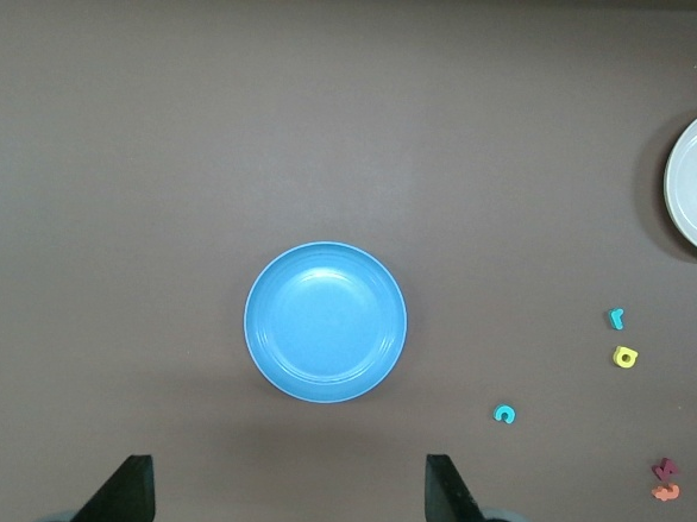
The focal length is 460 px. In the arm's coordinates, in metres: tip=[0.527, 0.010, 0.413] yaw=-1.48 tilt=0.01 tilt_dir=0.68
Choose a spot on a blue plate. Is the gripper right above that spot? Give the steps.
Blue plate: pixel (325, 309)
Going straight down, the gripper lands at: (315, 314)
Gap right in the image ≈ 0.013 m
Gap up in the image ≈ 0.006 m
Image right, in the arm's axes = (cos(yaw), sin(yaw)) = (cos(-1.48), sin(-1.48)) = (0.091, -0.996)
Image up, in the arm's axes = (-sin(yaw), cos(yaw)) = (0.996, 0.091)
Move = gap right × image right + gap up × image up = 0.013 × (0.091, -0.996) + 0.006 × (0.996, 0.091) = (0.007, -0.012) m
Goal = tip + move = (0.527, 0.010) + (0.007, -0.012) = (0.534, -0.002) m
Length of the move = √(0.007² + (-0.012)²) = 0.014 m
Lined up (within 0.02 m)? 0.014 < 0.02, so yes
